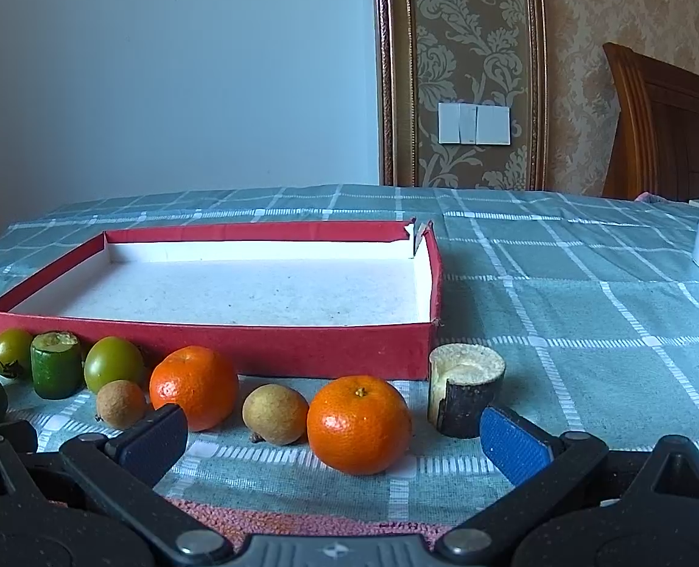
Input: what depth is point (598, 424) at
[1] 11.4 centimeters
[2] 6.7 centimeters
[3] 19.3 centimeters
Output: 3
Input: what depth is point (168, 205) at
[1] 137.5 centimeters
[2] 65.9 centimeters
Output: 2
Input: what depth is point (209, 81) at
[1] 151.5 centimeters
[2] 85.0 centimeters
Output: 2
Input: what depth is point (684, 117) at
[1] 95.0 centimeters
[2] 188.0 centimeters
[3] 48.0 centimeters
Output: 1
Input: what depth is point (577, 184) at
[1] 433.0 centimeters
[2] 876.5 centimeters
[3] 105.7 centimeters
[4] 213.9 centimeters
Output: 3
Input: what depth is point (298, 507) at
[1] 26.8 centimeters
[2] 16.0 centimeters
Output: 2
